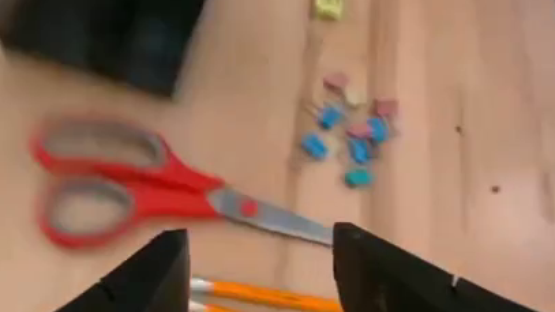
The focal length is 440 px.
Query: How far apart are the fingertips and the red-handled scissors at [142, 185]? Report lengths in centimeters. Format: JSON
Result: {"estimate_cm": 13.5}
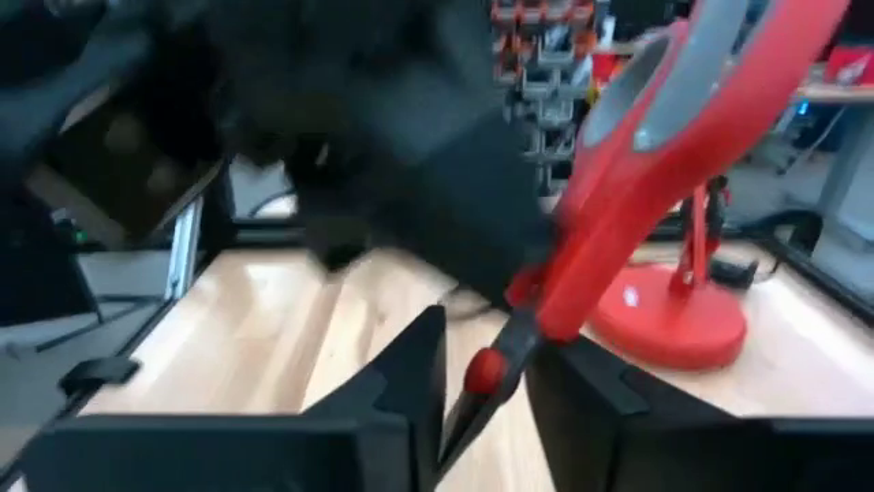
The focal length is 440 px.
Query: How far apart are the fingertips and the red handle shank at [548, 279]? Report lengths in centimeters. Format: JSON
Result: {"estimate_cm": 2.6}
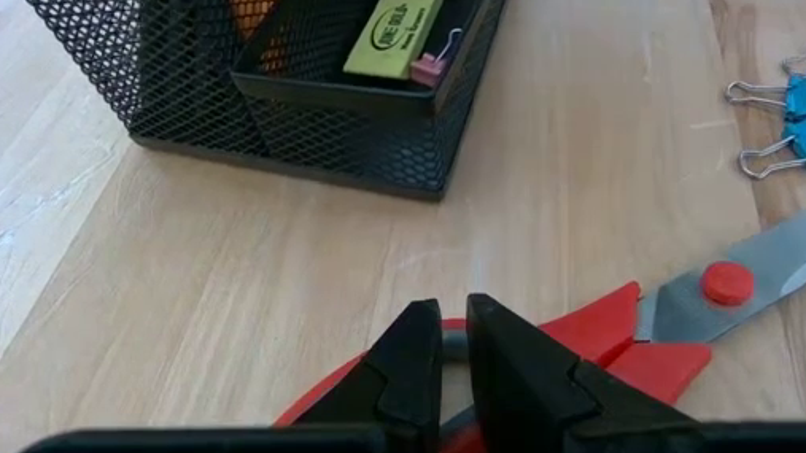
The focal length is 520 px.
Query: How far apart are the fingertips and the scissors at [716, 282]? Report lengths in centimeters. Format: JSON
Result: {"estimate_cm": 6.4}
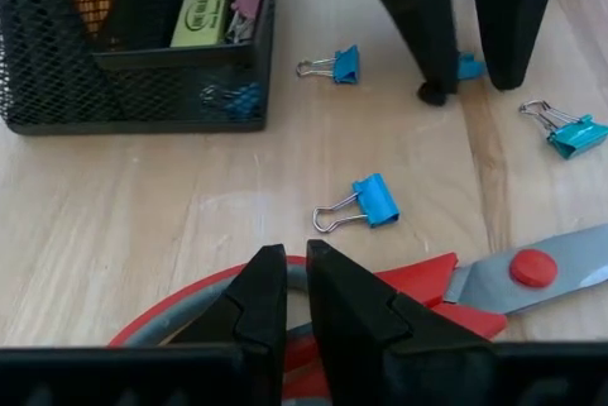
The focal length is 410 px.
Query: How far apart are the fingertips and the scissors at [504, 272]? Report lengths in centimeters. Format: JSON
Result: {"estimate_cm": 5.9}
